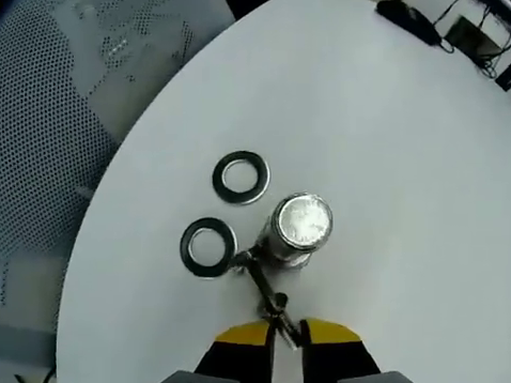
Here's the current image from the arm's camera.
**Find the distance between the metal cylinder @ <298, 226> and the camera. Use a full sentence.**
The camera is separated from the metal cylinder @ <298, 226> by 6.7cm.

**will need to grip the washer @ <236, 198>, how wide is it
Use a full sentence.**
The washer @ <236, 198> measures 3.6cm across.

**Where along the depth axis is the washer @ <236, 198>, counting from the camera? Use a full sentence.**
The z-distance from the camera to the washer @ <236, 198> is 13.8cm.

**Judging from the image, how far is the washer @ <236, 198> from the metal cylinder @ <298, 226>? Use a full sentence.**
The straight-line distance between the washer @ <236, 198> and the metal cylinder @ <298, 226> is 7.8cm.

